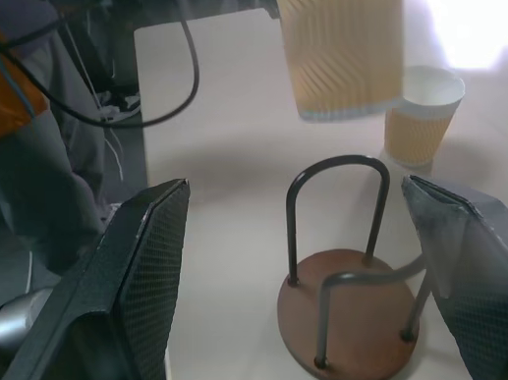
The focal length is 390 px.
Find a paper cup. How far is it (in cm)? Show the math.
Pixel: (416, 126)
Opposite edges: (396, 161), (442, 69)
Span in the image = sqrt((442 - 396)^2 + (161 - 69)^2) = 103 px
Real span ≈ 10.0 cm
Distance from the camera = focal length * real span / span in the image = 390 * 10.0 / 103 = 37.9 cm
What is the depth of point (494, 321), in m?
0.07
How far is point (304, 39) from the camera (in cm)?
16.8
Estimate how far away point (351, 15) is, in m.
0.16
